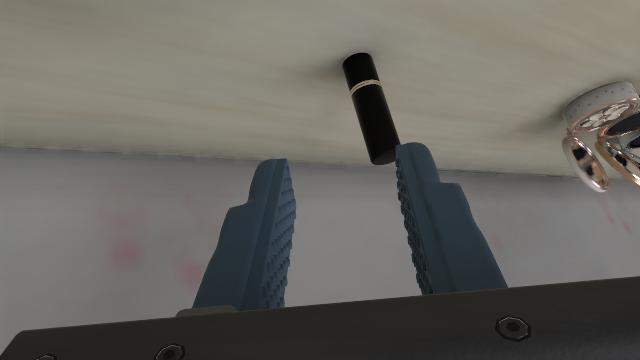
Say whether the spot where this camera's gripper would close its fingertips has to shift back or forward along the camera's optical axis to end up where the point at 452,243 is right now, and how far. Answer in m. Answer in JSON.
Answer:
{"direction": "back", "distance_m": 0.058}

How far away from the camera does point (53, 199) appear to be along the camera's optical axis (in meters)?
0.275

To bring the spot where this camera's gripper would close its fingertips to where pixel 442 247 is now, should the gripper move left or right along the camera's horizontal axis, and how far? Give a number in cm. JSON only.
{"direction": "right", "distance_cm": 1.9}

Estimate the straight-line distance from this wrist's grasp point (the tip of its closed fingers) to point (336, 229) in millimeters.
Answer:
225

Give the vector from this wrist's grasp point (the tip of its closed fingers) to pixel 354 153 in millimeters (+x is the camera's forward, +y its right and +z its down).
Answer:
(240, 21, -21)

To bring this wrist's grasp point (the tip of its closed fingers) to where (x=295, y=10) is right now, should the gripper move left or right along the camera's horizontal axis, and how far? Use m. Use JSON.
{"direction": "left", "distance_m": 0.020}

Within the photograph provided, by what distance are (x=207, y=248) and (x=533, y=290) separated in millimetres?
266

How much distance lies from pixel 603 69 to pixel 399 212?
0.197 m

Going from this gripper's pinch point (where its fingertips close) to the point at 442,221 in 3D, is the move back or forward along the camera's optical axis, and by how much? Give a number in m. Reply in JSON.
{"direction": "back", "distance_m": 0.050}

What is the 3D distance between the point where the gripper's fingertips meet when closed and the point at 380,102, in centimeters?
10.6

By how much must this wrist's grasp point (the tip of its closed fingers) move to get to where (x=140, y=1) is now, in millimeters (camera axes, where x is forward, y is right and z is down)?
(35, -83, -73)

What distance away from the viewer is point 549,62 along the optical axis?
1.101 feet

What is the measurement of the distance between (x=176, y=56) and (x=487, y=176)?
409 mm

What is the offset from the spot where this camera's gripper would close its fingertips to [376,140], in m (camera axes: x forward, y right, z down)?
(0.087, 0.021, -0.020)

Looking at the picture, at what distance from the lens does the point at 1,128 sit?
0.256 m

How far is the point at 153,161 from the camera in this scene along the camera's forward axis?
0.320 metres

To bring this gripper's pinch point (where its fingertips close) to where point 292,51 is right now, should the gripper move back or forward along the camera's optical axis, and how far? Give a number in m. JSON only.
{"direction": "forward", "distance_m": 0.091}

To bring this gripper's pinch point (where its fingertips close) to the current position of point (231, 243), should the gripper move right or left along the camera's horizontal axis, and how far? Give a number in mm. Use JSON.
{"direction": "left", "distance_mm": 30}

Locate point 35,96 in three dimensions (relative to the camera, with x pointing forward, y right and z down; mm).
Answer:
(239, -142, -42)

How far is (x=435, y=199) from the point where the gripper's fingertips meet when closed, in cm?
4.7
